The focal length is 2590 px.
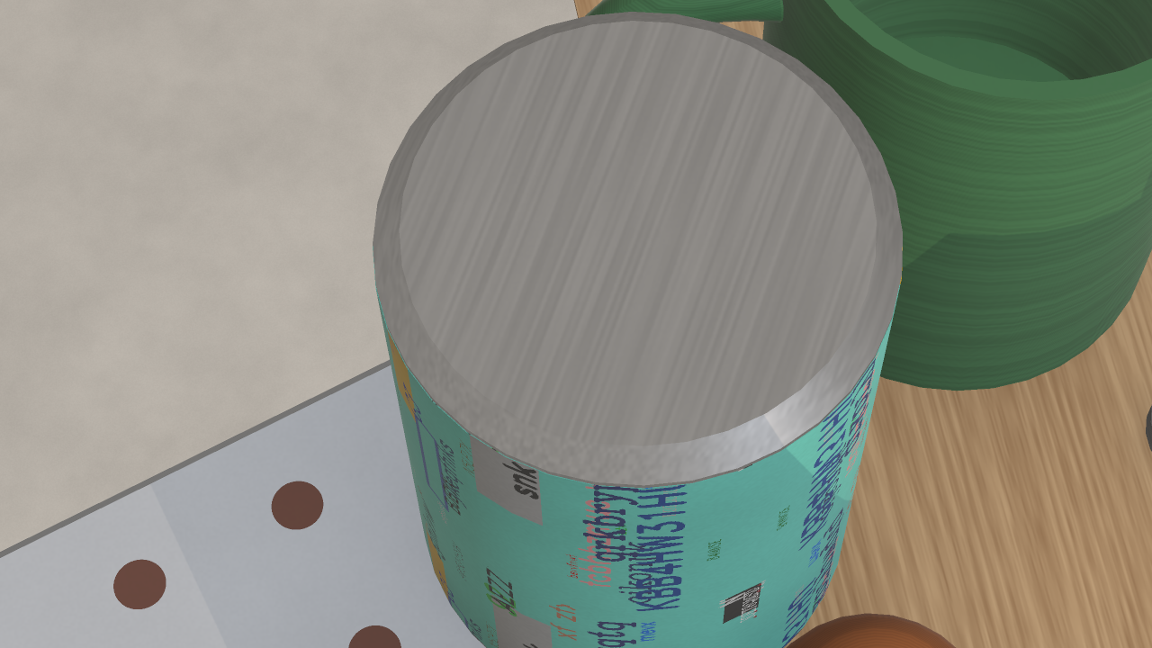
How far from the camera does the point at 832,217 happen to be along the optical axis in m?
0.358

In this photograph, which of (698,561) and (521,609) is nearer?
(698,561)

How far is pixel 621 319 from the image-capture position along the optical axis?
35.2cm

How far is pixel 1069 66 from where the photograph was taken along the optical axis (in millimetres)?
485

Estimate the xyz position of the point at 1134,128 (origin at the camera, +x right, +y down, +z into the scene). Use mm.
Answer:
(83, -29, 386)

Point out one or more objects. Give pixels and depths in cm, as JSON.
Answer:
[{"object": "can", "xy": [636, 332], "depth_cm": 35.1}]

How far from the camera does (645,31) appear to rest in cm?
37.1

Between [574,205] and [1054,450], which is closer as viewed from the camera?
[574,205]

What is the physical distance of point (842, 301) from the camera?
0.352 metres

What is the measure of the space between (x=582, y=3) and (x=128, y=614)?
14.7 centimetres

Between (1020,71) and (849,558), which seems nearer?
(849,558)

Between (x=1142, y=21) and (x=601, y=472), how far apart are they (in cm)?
16.1

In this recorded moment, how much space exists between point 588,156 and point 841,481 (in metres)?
0.066

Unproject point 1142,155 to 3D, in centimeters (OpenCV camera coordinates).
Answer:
(8.7, -2.6, 39.7)

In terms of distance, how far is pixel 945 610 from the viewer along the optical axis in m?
0.449

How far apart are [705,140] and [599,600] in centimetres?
7.4

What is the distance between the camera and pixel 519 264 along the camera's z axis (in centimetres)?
35.5

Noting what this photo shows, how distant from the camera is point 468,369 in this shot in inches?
13.73
